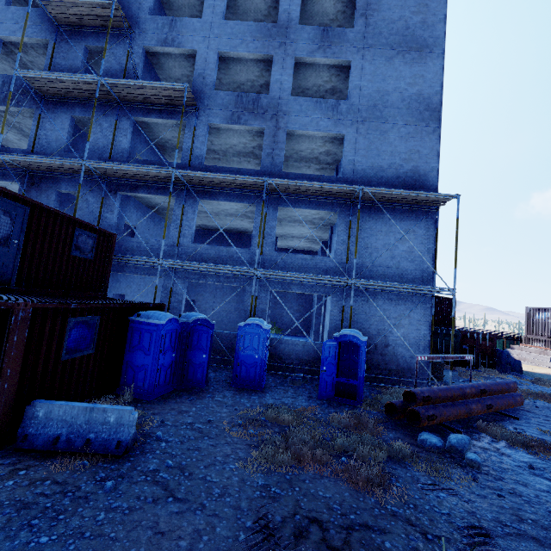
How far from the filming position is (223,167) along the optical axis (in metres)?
13.6

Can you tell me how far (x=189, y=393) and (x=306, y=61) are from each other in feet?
54.1

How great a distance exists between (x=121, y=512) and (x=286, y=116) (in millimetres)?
15292

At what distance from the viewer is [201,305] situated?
21.0 meters

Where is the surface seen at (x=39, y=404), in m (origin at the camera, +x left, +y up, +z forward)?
(4.47, -2.43, 5.21)

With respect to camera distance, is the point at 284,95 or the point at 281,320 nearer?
the point at 284,95

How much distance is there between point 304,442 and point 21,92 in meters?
21.0

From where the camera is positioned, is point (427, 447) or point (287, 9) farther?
point (287, 9)

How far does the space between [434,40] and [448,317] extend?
19.3 meters

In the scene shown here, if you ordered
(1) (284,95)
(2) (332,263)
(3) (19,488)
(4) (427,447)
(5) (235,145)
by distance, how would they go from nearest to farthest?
(3) (19,488), (4) (427,447), (2) (332,263), (1) (284,95), (5) (235,145)

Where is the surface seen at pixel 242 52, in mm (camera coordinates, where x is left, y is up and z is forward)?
(1717, 11530, 14273)

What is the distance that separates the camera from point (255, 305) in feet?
41.4

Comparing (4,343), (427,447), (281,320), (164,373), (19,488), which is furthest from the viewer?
(281,320)

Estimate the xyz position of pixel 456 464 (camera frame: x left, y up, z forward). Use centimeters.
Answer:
(-385, -402, 586)

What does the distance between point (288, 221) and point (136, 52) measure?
12.0 meters

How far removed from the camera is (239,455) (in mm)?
5516

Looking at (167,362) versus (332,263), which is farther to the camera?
(332,263)

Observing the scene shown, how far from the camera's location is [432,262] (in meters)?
12.8

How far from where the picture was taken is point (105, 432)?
5.20 metres

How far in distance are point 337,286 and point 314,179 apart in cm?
532

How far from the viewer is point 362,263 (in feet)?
42.4

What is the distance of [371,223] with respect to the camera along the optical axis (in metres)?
13.1

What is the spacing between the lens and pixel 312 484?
488 cm
